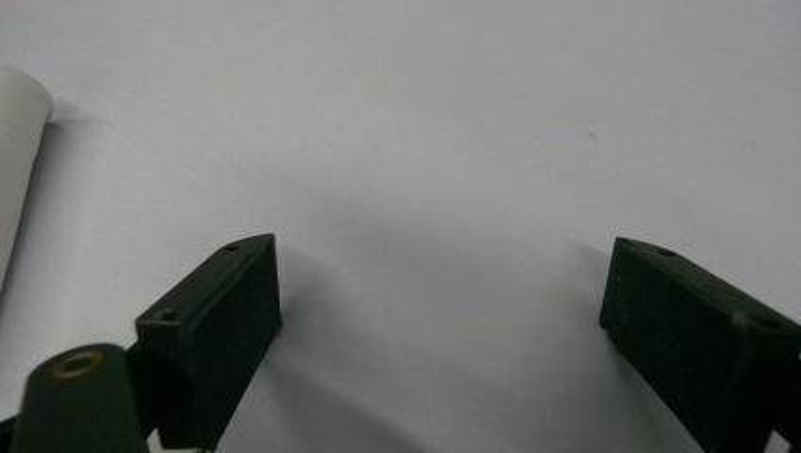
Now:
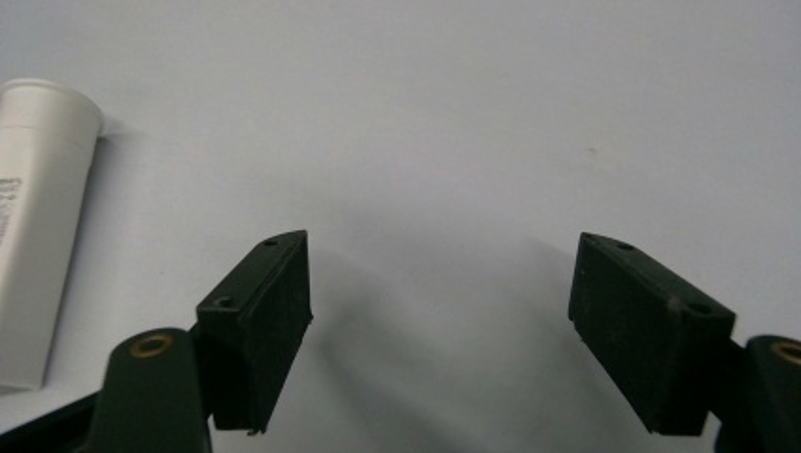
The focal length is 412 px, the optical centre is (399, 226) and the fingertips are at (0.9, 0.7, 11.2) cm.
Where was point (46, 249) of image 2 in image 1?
out of view
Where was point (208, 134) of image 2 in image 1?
[175, 122]
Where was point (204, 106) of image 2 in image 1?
[171, 91]
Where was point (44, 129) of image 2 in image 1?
out of view
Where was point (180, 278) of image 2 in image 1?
[138, 278]
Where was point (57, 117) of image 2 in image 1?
out of view
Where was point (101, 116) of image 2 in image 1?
[50, 99]
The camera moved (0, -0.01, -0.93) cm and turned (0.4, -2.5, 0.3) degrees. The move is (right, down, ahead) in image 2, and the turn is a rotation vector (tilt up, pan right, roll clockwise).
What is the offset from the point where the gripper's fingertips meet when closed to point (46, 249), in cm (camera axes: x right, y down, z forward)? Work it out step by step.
Match in image 1: out of view, so can't triangulate
Depth ~ 11.1 cm
Right of the camera = (x - centre x) * depth / focal length = (46 - 399) * 11.1 / 412 = -9.5 cm
Down from the camera = (y - centre y) * depth / focal length = (249 - 226) * 11.1 / 412 = 0.6 cm
Offset = (right, down, depth) - fingertips = (-9.5, 0.6, 11.1) - (0.9, 0.7, 11.2) = (-10.4, -0.1, -0.1) cm
Between the fingers? no
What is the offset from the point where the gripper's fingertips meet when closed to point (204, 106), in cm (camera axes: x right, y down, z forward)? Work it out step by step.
Match in image 1: (171, 91)
Lens distortion: small, but the point shifts too little to triangulate reliably
Depth ~ 15.4 cm
Right of the camera = (x - centre x) * depth / focal length = (204 - 399) * 15.4 / 412 = -7.3 cm
Down from the camera = (y - centre y) * depth / focal length = (106 - 226) * 15.4 / 412 = -4.5 cm
Offset = (right, down, depth) - fingertips = (-7.3, -4.5, 15.4) - (0.9, 0.7, 11.2) = (-8.2, -5.2, 4.2) cm
Between the fingers? no
